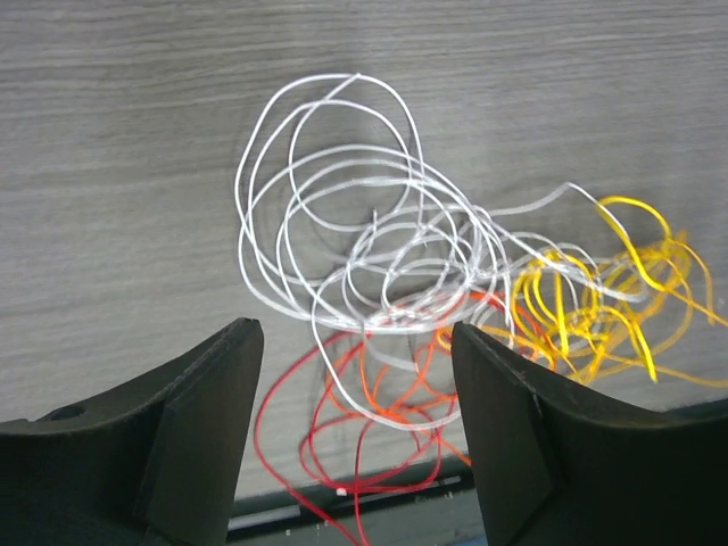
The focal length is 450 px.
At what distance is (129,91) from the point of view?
0.208 metres

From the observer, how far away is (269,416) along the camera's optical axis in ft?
0.957

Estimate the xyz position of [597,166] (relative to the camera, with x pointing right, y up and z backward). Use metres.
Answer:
(0.144, 0.067, -0.274)

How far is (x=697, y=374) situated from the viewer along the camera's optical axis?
1.202 feet

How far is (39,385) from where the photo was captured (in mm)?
251

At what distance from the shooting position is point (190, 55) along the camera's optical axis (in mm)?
208

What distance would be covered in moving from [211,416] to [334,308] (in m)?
0.176

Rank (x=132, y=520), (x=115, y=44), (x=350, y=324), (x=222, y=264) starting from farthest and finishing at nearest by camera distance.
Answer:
(x=350, y=324)
(x=222, y=264)
(x=115, y=44)
(x=132, y=520)

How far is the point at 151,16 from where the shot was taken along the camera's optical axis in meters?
0.199

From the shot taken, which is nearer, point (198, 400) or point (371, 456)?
point (198, 400)

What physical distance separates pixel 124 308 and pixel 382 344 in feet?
0.502

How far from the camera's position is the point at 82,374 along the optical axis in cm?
25.4

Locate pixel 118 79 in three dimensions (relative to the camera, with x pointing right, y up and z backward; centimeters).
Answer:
(-11.4, 9.1, -20.5)

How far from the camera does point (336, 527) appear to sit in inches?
13.32

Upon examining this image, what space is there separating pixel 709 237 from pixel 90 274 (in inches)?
15.72

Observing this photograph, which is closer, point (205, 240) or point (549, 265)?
point (205, 240)

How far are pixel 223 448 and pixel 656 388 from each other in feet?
1.235
